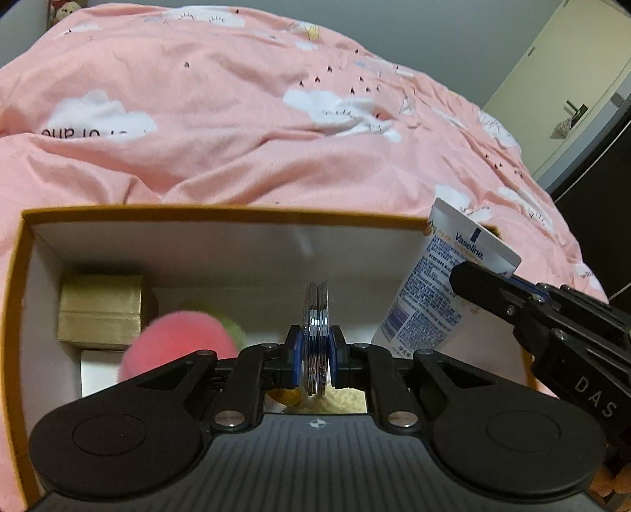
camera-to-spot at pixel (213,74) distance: 30.0 cm.
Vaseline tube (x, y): (438,283)
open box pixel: (221,214)
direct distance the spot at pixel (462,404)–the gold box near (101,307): 17.8 cm.
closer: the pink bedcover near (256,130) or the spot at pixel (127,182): The spot at pixel (127,182).
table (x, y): Not visible.
